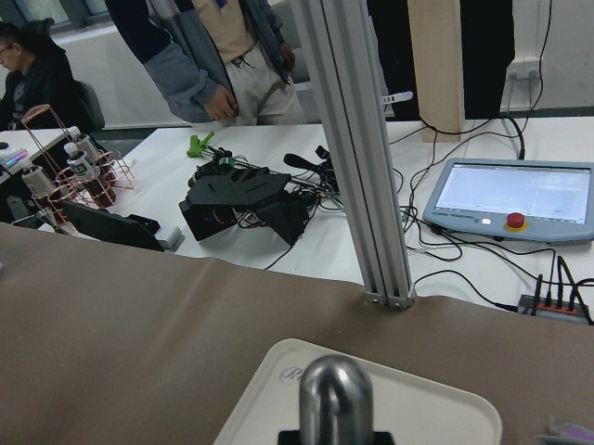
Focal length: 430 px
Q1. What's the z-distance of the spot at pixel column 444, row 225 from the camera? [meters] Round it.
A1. 0.84 meters

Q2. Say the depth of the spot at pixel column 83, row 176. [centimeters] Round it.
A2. 124 centimeters

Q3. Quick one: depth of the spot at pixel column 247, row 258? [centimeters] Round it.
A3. 97 centimeters

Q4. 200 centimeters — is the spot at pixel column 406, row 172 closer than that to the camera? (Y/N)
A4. Y

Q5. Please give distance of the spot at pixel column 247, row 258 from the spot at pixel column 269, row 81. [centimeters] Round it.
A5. 89 centimeters

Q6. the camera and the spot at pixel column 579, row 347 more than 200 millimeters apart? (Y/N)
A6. Y

